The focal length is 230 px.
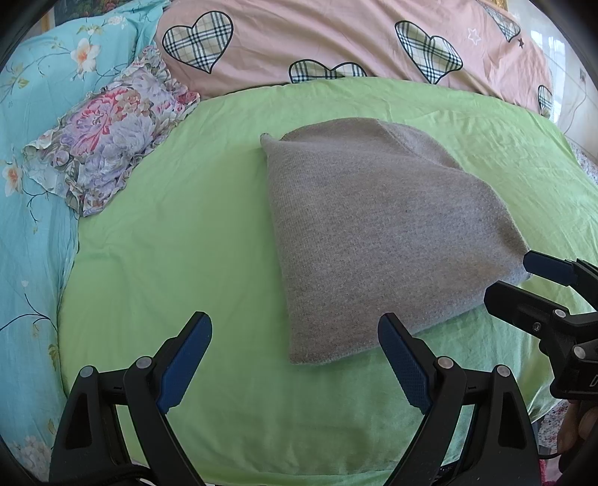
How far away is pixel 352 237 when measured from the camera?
6.64 inches

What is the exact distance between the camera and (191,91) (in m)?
0.502

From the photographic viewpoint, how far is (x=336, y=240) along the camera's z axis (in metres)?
0.169

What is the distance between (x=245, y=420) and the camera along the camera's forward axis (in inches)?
5.36

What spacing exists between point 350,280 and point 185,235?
205 mm

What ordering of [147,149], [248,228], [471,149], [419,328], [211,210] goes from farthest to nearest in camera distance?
[147,149] → [471,149] → [211,210] → [248,228] → [419,328]

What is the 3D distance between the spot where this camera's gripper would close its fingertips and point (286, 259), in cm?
5.4

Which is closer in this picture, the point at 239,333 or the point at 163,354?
the point at 163,354

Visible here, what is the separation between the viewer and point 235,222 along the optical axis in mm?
260

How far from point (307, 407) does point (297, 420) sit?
1.2 centimetres

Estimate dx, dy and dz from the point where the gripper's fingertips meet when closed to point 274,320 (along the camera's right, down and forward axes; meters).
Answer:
(-0.016, 0.021, 0.050)

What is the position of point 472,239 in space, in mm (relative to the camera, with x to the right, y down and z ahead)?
(154, -10, 157)

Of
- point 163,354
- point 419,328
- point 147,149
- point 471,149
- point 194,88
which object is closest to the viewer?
point 163,354

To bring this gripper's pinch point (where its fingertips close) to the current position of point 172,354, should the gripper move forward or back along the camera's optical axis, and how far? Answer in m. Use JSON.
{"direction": "back", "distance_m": 0.058}

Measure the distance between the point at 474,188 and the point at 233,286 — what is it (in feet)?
0.846

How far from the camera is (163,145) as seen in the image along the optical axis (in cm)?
43.3

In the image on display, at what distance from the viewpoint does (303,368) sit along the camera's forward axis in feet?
0.508

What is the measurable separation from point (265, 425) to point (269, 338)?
2.80 inches

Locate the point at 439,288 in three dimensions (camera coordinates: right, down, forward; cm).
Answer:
(10.5, 2.7, 14.2)

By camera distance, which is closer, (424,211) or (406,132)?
(424,211)

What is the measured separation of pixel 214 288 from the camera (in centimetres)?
21.0

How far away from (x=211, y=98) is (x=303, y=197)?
56.1cm

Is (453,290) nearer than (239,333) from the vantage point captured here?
Yes

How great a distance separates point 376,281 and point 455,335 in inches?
3.71

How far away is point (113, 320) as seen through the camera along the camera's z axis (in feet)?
0.650

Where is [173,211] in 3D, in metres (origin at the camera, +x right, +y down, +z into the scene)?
(-0.172, -0.056, 0.293)

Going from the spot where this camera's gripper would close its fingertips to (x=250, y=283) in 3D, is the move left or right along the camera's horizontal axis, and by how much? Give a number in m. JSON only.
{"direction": "left", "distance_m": 0.040}
